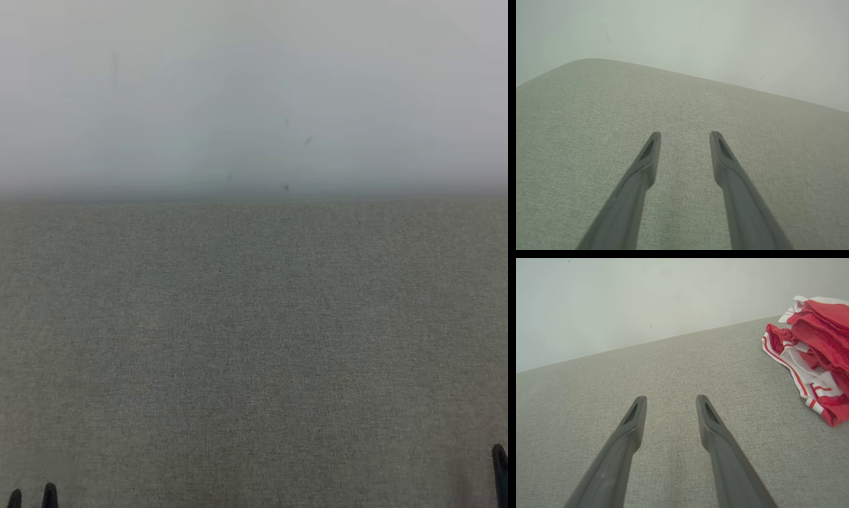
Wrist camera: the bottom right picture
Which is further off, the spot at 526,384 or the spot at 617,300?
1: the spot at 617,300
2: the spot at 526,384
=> 1
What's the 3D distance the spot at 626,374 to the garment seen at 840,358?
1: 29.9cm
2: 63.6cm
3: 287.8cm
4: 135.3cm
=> 1
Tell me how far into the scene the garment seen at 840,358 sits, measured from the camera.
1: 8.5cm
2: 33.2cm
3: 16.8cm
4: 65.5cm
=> 3
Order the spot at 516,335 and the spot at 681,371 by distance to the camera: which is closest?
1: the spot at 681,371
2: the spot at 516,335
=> 1
